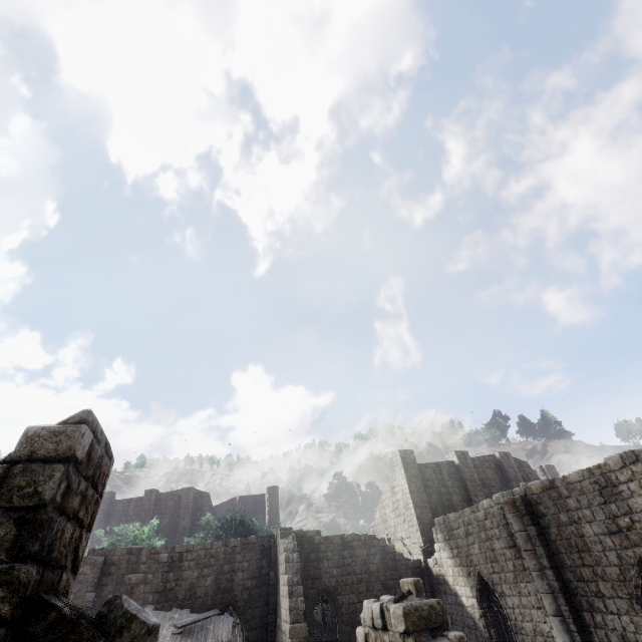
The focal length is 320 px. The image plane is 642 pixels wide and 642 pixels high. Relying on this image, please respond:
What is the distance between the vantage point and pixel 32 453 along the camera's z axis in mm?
2855

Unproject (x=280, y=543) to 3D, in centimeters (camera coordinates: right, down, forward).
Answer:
(-222, 1213, 1753)

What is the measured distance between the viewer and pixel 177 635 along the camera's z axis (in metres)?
12.8

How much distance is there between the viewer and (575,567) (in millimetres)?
11898

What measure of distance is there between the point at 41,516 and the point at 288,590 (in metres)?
15.7

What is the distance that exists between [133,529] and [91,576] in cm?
1547

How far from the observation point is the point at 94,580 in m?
16.2

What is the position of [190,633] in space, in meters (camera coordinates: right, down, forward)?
(-5.41, 12.91, 13.26)

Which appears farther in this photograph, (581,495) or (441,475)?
(441,475)

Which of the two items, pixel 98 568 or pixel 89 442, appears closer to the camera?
pixel 89 442

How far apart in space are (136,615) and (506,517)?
17.2 m

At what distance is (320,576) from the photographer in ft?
61.9

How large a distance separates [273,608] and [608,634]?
14698 mm

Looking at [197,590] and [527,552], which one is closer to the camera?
[527,552]

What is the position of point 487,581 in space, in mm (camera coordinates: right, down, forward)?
(8109, 12715, 15680)

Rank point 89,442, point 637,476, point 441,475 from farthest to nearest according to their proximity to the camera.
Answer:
1. point 441,475
2. point 637,476
3. point 89,442

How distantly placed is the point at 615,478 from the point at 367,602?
10017 millimetres

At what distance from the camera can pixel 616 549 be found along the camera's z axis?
10.7 meters

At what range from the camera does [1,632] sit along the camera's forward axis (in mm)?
2215

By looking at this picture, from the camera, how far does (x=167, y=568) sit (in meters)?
17.5

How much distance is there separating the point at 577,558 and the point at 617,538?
1.95 metres

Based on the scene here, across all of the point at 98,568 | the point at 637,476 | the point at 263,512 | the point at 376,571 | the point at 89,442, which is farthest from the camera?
the point at 263,512

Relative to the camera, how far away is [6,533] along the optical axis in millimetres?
2506
